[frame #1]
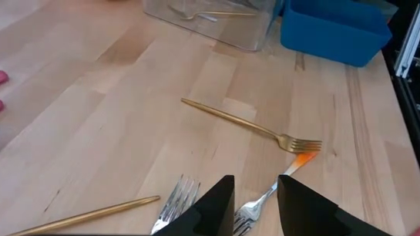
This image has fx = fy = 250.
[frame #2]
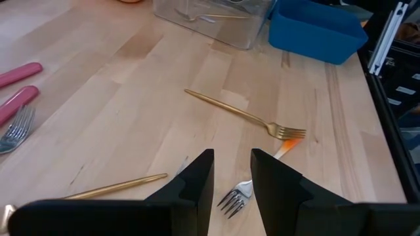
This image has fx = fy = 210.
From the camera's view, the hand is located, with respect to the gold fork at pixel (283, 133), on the left.
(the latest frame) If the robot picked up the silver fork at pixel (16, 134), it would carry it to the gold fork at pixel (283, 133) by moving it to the right in the frame.
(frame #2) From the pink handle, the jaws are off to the right as seen in the photo.
